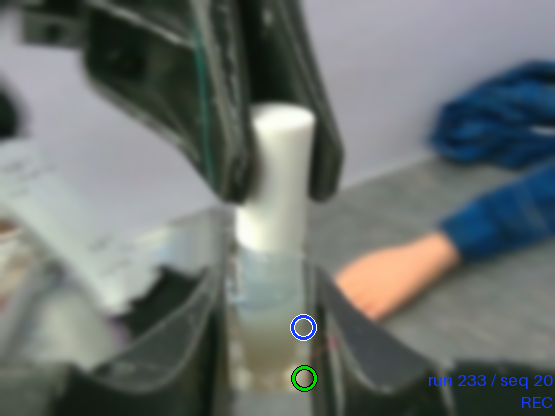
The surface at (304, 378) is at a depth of 117 millimetres.
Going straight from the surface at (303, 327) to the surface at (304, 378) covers 14 millimetres.
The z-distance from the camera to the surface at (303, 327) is 114 millimetres.
